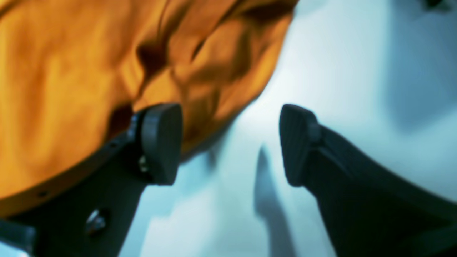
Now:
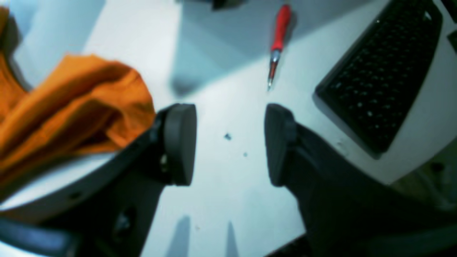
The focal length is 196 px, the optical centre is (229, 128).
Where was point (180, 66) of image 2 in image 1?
[387, 87]
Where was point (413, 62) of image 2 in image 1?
out of view
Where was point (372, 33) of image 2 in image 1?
out of view
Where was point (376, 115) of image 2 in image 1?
out of view
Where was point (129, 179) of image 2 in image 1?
on the gripper
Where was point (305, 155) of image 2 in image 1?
on the gripper
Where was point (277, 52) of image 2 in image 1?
out of view
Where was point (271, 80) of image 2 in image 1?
out of view
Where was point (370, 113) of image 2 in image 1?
out of view
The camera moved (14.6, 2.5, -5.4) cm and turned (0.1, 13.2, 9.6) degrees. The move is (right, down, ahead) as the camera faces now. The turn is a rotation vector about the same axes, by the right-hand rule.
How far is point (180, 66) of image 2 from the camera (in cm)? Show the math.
Same point in image 1: (387, 87)
Lens distortion: small
Without the rotation = (387, 87) rotated by (-0.1, -13.2, -9.6) degrees = (316, 74)
Disparity in x = 316 - 180 = 136 px
Pixels from centre = 316 - 229 = 87 px
Depth = (focal length × move right - pixels from centre × move ahead) / disparity = (196 × 14.6 - 87 × (-5.4)) / 136 = (2861.6 - (-469.8)) / 136 = 3331.4 / 136 = 24.5 cm
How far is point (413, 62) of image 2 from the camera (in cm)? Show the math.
Same point in image 1: out of view, so can't triangulate
Estimated depth ≈ 29.3 cm
